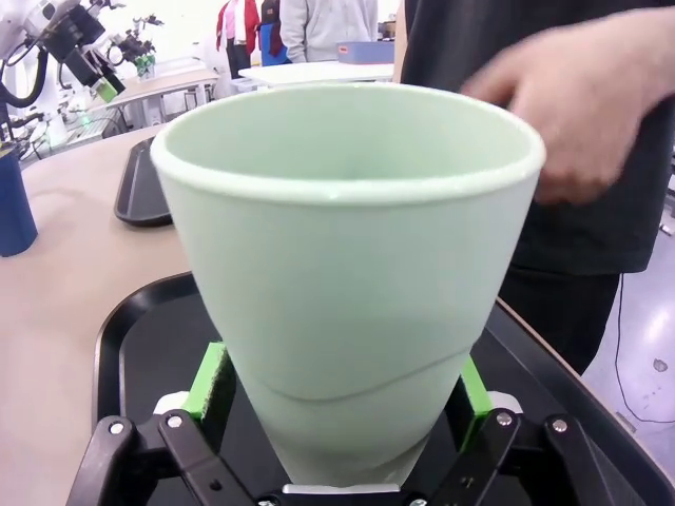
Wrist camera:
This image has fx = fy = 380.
Compute the depth of the spot at column 482, row 357 in camera coordinates. -> Its depth is about 22.1 cm.
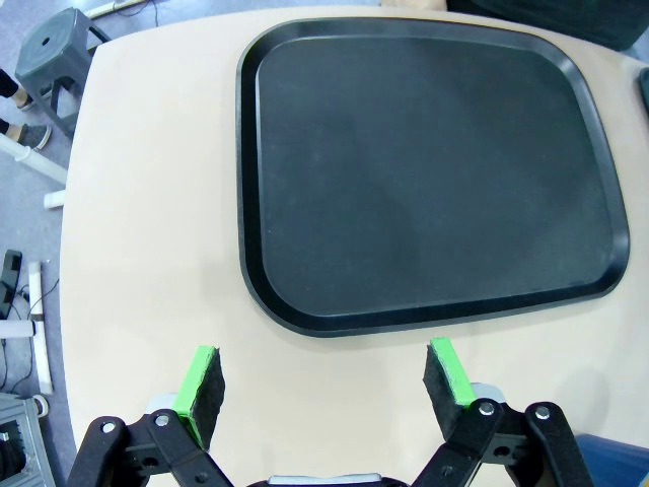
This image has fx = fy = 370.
Compute the depth of the flat black tray seen at column 425, row 172 in camera coordinates. -> Its depth is about 27.1 cm.
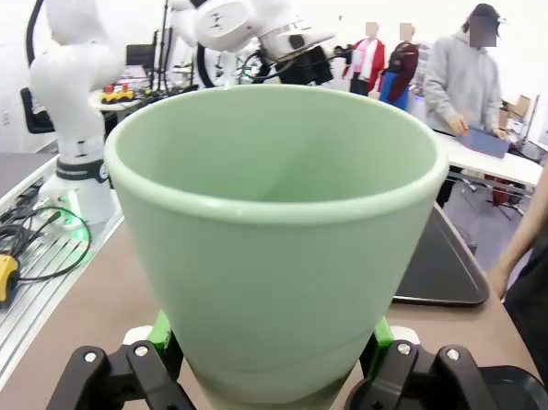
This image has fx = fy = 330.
Compute the depth of the tumbler seen at column 272, row 238 in camera coordinates. -> Its depth is about 5.2 cm.
